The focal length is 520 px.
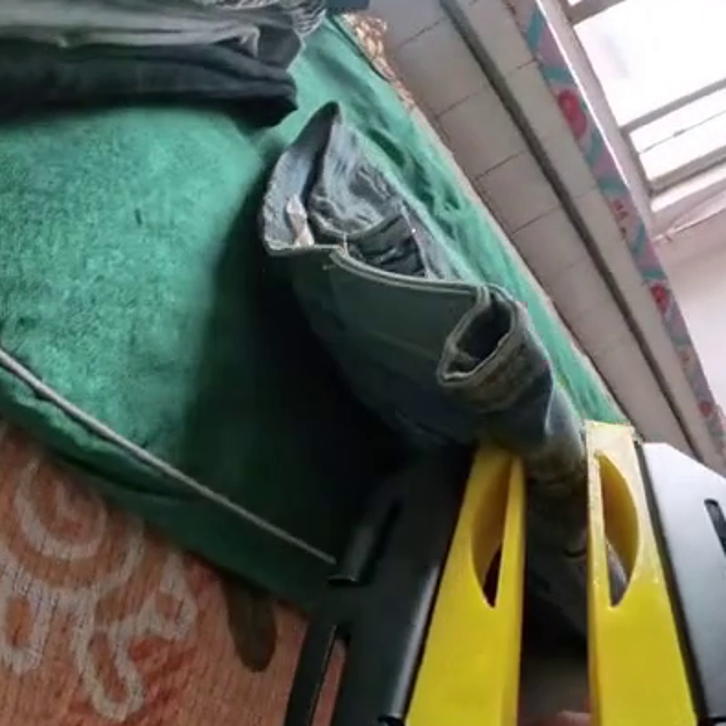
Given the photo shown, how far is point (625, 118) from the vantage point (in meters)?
4.342

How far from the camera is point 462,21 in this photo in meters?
1.752

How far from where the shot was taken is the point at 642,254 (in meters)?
2.245

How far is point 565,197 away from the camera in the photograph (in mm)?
2143

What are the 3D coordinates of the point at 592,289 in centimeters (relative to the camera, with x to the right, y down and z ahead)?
(112.2, -39.5, 242.3)

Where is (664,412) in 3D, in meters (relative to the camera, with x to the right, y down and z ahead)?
(1.917, 0.291, 2.933)

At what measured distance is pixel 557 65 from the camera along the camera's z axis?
178.5cm

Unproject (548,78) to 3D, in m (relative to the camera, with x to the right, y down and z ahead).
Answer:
(0.637, -1.153, 1.829)

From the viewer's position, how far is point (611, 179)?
2.039m

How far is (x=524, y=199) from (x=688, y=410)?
1.894 m

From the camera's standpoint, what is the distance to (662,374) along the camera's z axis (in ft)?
8.975

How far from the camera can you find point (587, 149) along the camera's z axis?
1989mm

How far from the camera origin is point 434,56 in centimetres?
185.4
